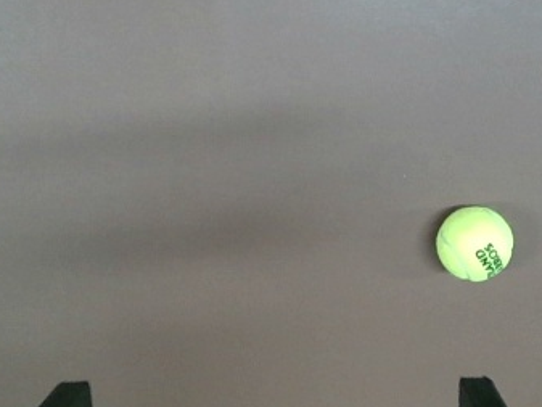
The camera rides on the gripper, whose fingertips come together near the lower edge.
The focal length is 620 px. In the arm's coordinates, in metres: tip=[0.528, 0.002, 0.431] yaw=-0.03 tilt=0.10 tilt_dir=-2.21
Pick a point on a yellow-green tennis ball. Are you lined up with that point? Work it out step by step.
Yellow-green tennis ball: at (476, 237)
Spot straight below the gripper: (328, 134)
Offset right in the image ≈ 0.133 m
Offset up in the image ≈ -0.084 m
Image right, in the arm's axes = (cos(yaw), sin(yaw)) = (cos(-0.03), sin(-0.03)) = (1.000, -0.030)
Image up, in the arm's axes = (-sin(yaw), cos(yaw)) = (0.030, 1.000)
Move = offset right * image right + offset up * image up = 0.133 * (1.000, -0.030) + (-0.084) * (0.030, 1.000) = (0.130, -0.088) m
Target = tip + move = (0.528, 0.002) + (0.130, -0.088) = (0.658, -0.086) m
Distance to move = sqrt(0.130^2 + (-0.088)^2) = 0.157 m
Lined up (within 0.02 m)? 0.157 >= 0.02, so no
